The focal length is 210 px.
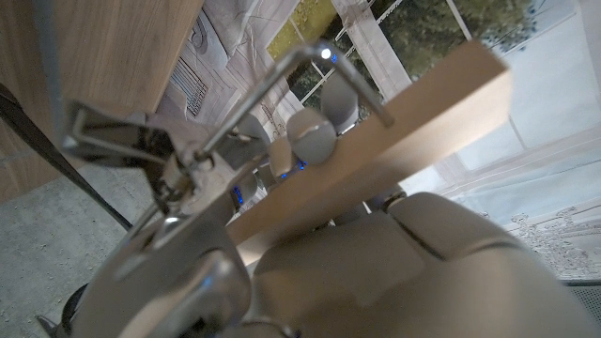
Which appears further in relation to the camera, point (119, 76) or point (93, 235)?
point (93, 235)

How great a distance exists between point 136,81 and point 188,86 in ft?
0.434

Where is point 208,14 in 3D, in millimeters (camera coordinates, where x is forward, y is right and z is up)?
(469, -197, 329)

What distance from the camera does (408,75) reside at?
1.014 feet

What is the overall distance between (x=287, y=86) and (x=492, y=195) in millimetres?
430

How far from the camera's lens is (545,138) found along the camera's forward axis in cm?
30.5

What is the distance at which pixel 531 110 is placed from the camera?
28.8cm

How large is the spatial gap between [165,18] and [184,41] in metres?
0.104

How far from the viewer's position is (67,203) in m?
0.630

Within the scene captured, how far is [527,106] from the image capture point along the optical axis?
0.287 m

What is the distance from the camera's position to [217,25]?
475mm

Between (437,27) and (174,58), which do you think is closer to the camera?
(437,27)

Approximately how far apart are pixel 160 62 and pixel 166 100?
199 mm

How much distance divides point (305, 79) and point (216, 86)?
0.284 m

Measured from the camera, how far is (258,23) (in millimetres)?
421

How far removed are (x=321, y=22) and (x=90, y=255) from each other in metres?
0.848

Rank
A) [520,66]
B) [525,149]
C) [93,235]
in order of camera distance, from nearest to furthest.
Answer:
[520,66]
[525,149]
[93,235]

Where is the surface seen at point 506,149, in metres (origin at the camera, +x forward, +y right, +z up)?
(0.330, 0.332, 0.036)

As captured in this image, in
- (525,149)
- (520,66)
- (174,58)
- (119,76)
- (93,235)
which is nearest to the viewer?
(520,66)

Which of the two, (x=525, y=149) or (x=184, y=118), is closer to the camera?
(x=525, y=149)

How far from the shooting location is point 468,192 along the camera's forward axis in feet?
1.268

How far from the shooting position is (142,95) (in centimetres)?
57.5

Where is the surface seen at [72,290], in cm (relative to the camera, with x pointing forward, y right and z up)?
(58.2, -62.1, -29.7)
